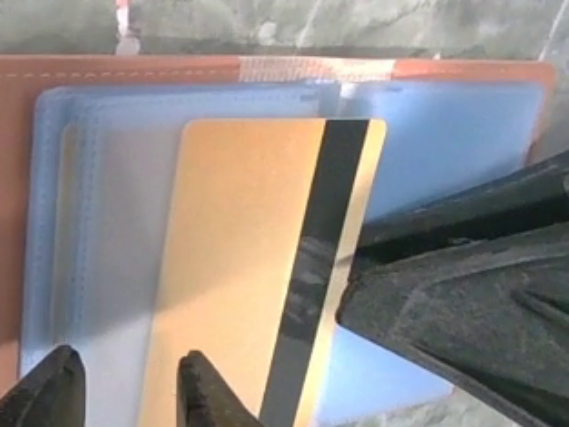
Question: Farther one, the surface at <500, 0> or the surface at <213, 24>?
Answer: The surface at <500, 0> is deeper.

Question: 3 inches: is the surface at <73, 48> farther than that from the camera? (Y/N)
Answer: Y

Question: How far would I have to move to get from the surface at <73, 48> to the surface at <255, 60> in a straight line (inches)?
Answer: Straight line: 1.6 inches.

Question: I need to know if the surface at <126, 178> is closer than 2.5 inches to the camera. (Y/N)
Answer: N

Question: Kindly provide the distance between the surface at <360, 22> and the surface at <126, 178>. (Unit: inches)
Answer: approx 2.6 inches

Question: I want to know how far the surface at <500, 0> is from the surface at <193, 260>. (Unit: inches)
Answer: About 4.0 inches, straight-line.

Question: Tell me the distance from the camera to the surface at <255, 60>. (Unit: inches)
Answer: About 6.7 inches.

